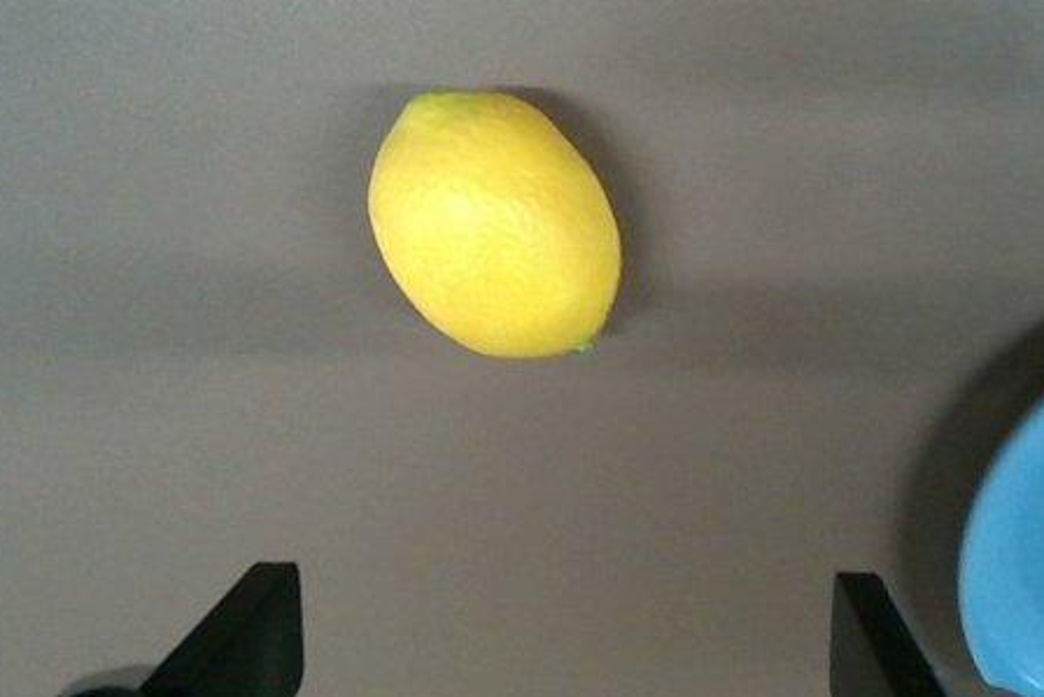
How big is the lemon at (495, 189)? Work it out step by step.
Actual size ≈ 7.4 cm
Opposite edges: (495, 92), (495, 355)
Size in pixels = 355 - 92 = 263 px
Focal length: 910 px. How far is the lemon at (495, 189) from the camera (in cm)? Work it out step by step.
Distance from the camera = focal length · actual size / size in pixels = 910 · 7.4 / 263 = 25.6 cm
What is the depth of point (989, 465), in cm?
32.8
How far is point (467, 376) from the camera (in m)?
0.315
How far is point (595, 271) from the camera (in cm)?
25.4
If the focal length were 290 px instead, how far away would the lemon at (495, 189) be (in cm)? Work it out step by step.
Distance from the camera = focal length · actual size / size in pixels = 290 · 7.4 / 263 = 8.2 cm
